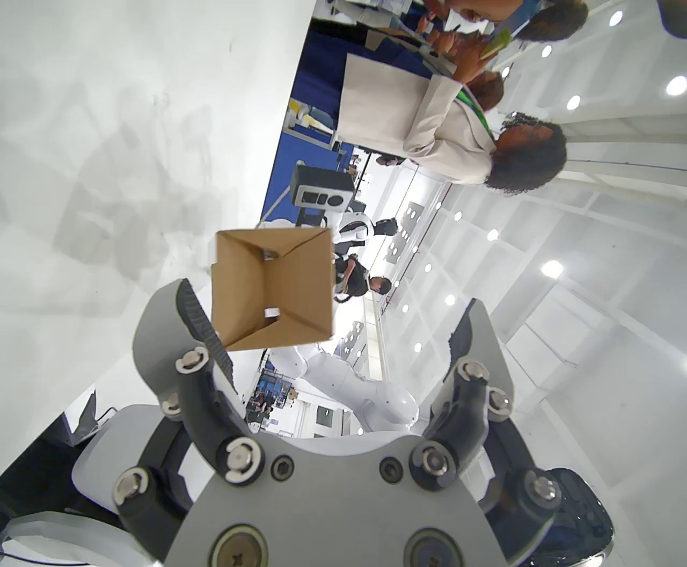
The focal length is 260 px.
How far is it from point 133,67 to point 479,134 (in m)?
1.065

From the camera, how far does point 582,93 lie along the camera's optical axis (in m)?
3.580

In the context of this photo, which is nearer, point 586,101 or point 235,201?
point 235,201

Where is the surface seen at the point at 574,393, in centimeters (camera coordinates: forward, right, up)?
(326.2, 324.3, -139.9)

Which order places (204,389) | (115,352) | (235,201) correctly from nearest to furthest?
(204,389) → (115,352) → (235,201)

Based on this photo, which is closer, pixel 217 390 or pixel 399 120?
pixel 217 390

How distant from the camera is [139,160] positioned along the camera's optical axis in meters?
0.228

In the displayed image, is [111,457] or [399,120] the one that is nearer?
[111,457]

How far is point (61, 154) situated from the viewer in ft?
0.515

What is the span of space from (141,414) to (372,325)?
659.3 centimetres

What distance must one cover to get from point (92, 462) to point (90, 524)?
79 millimetres

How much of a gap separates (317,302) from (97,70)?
221mm

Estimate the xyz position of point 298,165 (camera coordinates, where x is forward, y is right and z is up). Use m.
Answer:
(0.264, -0.038, 0.129)

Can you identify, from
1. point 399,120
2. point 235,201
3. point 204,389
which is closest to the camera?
point 204,389

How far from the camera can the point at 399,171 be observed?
6.437 m

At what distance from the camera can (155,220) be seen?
11.04 inches

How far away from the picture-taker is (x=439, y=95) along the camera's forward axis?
2.549ft

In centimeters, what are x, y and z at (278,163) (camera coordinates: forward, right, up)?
(110.7, -24.4, 55.3)

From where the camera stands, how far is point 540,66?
4.428 meters

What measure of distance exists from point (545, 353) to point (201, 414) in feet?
16.540

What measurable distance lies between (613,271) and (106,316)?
4.953m

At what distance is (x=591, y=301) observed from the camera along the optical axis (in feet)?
11.135

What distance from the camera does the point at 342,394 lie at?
603mm
